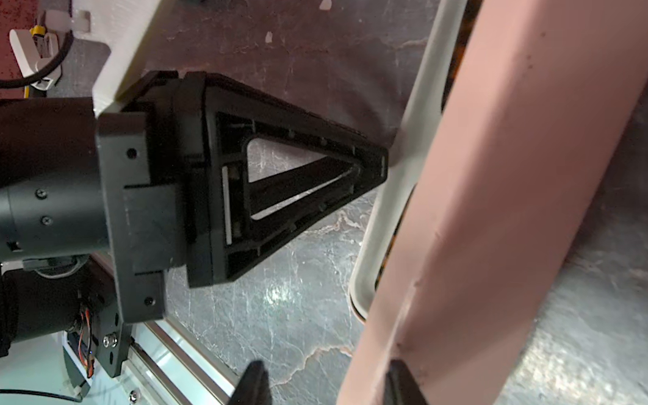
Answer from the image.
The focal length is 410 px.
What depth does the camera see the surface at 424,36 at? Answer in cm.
19.2 cm.

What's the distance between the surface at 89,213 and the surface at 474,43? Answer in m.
0.132 m.

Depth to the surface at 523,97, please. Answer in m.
0.100 m.

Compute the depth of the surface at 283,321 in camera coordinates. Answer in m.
0.263 m.

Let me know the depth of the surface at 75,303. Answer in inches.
16.5 in.

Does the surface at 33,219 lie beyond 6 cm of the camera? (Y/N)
Y.

